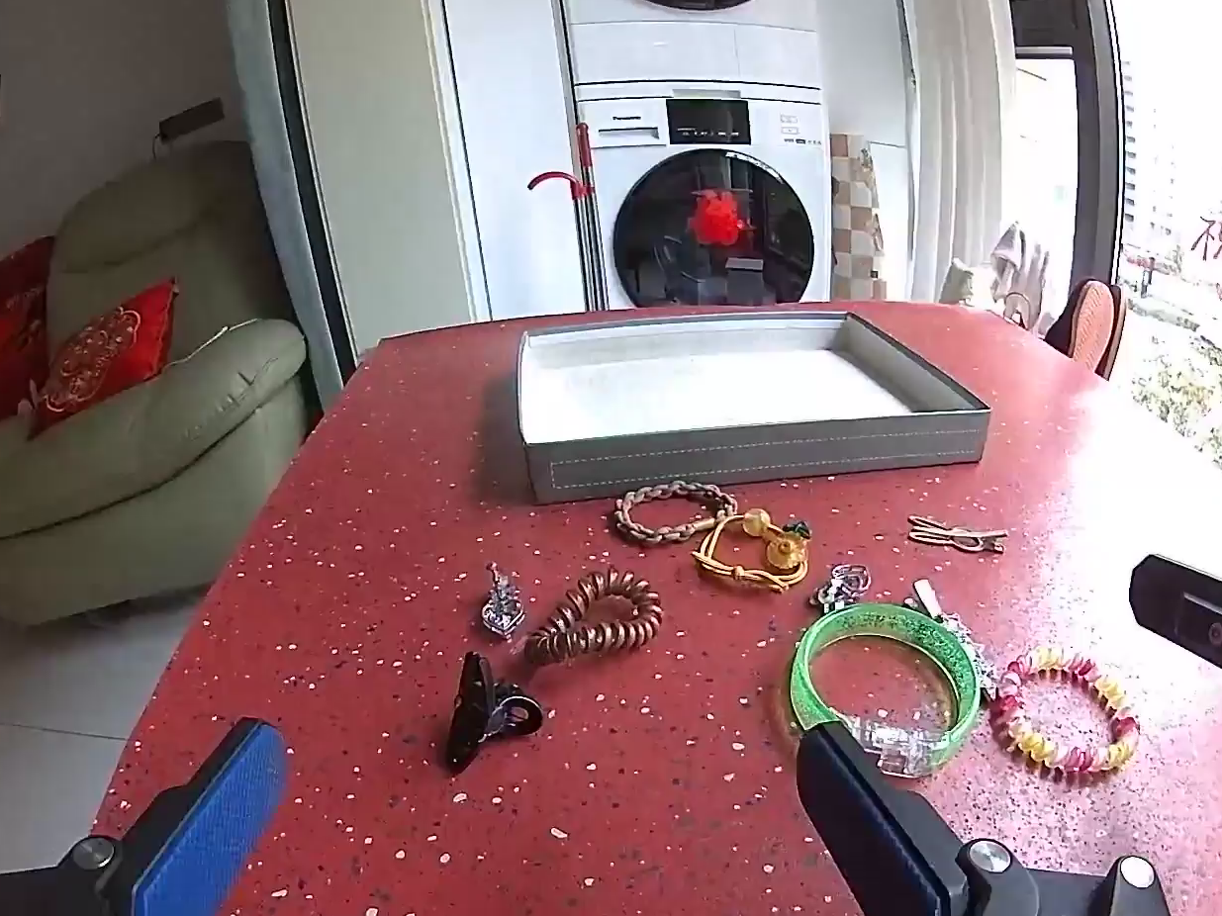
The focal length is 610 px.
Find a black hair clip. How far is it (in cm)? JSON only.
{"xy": [490, 708], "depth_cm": 19.8}
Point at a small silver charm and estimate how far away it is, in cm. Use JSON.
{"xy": [501, 614], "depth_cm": 26.0}
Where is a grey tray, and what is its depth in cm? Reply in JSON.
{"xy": [765, 396], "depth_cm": 40.4}
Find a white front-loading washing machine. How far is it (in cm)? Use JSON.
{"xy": [715, 195], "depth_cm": 121.3}
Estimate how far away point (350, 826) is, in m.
0.190
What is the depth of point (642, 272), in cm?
133.8
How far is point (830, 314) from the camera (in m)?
0.466
